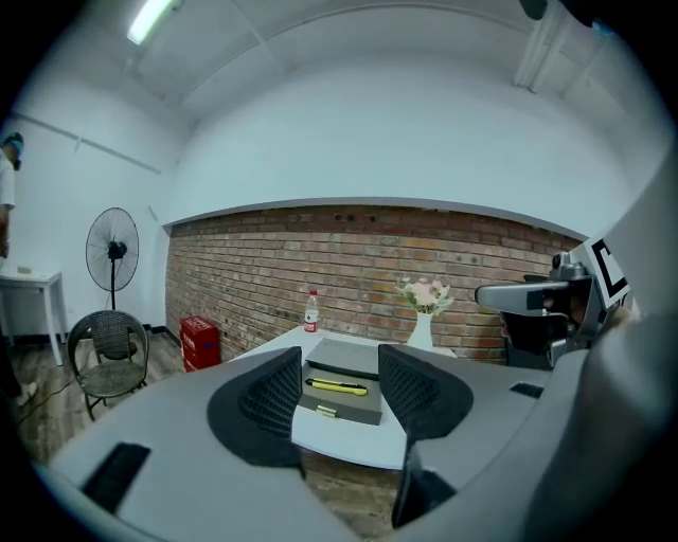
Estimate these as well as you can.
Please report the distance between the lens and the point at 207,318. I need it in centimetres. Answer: 110.3cm
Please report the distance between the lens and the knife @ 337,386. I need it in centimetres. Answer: 36.7cm
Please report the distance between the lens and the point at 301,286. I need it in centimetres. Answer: 87.3cm
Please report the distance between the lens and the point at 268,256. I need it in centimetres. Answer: 94.8cm
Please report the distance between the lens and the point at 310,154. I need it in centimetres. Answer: 75.8cm
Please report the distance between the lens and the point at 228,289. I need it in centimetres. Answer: 103.6cm
